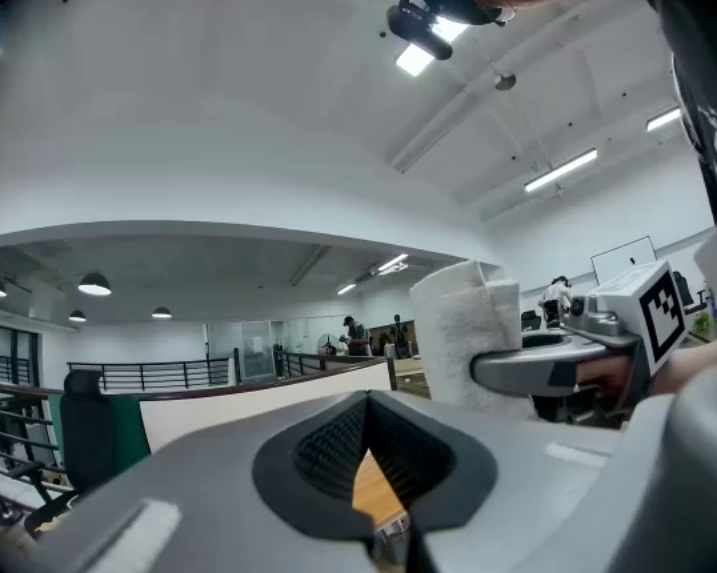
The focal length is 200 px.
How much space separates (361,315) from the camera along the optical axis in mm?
6817

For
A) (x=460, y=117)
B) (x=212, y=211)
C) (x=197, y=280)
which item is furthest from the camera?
(x=197, y=280)

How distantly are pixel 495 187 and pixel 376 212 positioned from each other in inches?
109.23

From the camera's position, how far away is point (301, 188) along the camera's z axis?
5.616 feet

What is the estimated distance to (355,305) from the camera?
269.32 inches

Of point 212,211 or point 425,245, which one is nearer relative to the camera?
point 212,211

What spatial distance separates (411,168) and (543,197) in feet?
9.703

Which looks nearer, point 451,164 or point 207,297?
point 451,164

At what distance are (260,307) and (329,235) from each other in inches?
197.99

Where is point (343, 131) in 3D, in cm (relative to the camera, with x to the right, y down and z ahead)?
(-22.1, -196.5, 221.3)

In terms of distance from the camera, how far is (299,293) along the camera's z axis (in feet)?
21.321

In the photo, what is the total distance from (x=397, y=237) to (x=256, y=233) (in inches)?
56.57

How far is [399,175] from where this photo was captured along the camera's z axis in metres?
2.618

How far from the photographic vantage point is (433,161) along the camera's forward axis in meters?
2.703

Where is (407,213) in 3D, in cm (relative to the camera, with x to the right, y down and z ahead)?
(60.7, -93.0, 243.7)

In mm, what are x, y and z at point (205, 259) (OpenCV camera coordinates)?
(-3516, -656, 4082)

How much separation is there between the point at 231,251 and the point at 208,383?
428.3cm

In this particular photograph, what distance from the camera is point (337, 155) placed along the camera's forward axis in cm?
208.0

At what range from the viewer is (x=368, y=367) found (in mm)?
1548

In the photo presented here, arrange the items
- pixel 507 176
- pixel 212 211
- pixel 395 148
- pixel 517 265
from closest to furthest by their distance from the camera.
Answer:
pixel 212 211 → pixel 395 148 → pixel 507 176 → pixel 517 265

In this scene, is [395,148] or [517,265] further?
[517,265]

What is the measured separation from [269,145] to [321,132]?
746mm

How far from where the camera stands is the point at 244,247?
4.009 meters
